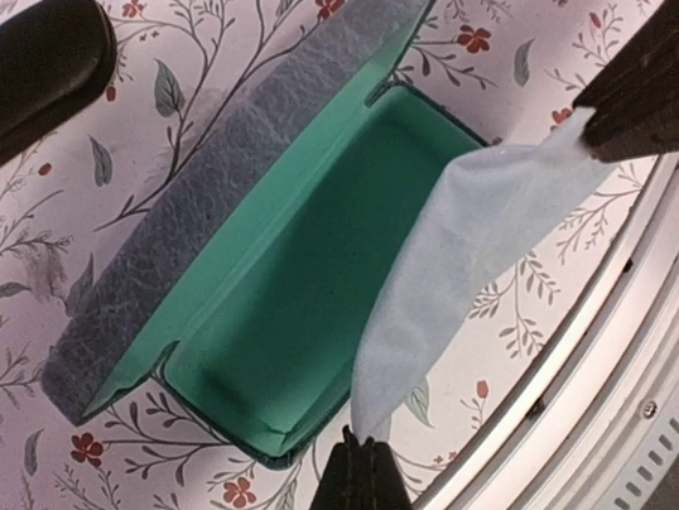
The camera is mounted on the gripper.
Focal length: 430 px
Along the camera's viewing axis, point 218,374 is 6.8 in out.
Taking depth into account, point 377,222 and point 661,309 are 6.5 in apart.
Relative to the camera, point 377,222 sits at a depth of 7.1 in.
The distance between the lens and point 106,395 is 4.2 in.
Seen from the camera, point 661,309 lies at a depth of 7.4 in.
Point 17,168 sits 6.9 in from the camera.
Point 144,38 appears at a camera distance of 7.1 in.
